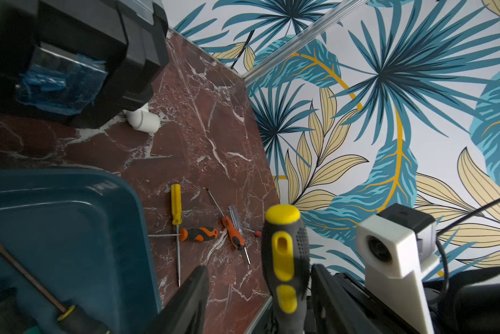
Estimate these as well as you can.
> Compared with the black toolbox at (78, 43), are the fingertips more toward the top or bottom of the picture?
The fingertips are closer to the bottom edge than the black toolbox at (78, 43).
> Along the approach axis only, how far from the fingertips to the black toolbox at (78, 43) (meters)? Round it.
0.12 meters from the fingertips.
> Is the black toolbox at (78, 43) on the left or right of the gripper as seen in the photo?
Pretty sure it's left.
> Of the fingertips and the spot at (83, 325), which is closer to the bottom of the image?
The spot at (83, 325) is nearer the bottom of the image than the fingertips.
